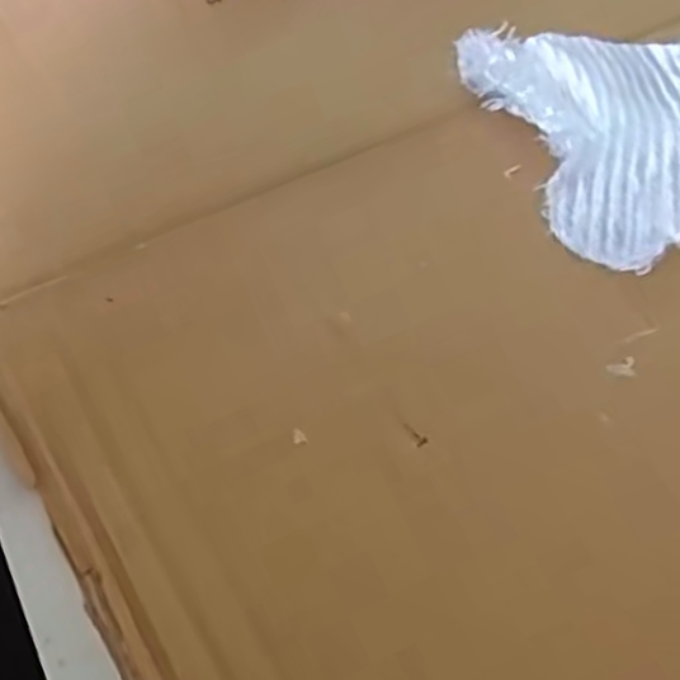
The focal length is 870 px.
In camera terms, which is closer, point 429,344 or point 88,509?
point 88,509

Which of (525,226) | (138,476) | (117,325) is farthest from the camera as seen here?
(525,226)

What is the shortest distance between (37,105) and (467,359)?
227 millimetres

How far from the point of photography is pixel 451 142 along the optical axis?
0.389 metres

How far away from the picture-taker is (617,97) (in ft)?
1.269

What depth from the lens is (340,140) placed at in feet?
1.270

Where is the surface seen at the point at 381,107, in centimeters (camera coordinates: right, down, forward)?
(1.9, -10.8, 40.1)

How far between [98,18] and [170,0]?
0.038 meters

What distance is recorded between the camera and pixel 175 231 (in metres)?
0.350

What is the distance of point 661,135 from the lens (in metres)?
0.376

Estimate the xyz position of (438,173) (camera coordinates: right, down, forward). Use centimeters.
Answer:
(4.2, -7.2, 37.8)

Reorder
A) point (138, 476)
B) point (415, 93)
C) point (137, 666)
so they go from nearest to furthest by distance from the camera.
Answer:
point (137, 666) → point (138, 476) → point (415, 93)

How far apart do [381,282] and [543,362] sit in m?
0.066

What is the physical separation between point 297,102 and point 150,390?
6.71 inches

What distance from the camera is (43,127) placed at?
14.88 inches

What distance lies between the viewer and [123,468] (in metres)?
0.284

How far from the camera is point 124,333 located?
1.029ft

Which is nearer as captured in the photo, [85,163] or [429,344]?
[429,344]

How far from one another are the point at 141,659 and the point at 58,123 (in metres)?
0.240

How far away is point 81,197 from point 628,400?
0.743 feet

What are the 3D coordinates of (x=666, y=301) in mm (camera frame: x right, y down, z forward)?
(123, -15, 342)

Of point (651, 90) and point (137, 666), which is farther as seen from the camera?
point (651, 90)

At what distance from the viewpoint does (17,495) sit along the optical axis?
28.2 centimetres
